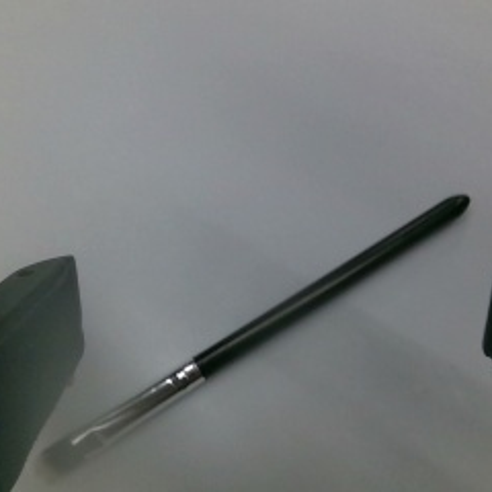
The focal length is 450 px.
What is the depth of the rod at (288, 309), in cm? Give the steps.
Physical span ≈ 15.4 cm
Edge pixels: (50, 464), (466, 195)
Span in pixels = sqrt((466 - 50)^2 + (464 - 195)^2) = 495 px
Depth = focal length * physical span / span in pixels = 450 * 15.4 / 495 = 14.0 cm
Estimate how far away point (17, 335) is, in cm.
7.1
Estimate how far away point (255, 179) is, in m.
0.16
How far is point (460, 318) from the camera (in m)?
0.14
